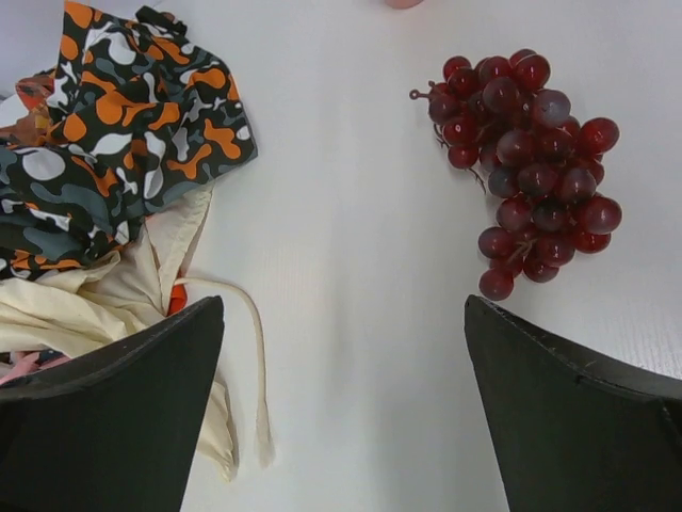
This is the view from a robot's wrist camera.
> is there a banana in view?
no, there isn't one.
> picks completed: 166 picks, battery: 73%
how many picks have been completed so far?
166 picks have been completed.
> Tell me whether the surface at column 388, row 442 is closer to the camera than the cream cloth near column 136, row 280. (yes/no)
yes
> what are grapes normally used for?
they're usually eaten as a snack or made into juice or wine.
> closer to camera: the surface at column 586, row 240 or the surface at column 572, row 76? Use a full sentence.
When the surface at column 586, row 240 and the surface at column 572, row 76 are compared by distance to the camera, the closer is the surface at column 586, row 240.
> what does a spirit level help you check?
it helps you check whether a surface is perfectly horizontal or vertical.
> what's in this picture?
a bunch of dark red grapes sits on a white surface, with a pile of patterned and plain cloth on the left and two dark gripper fingers at the bottom.
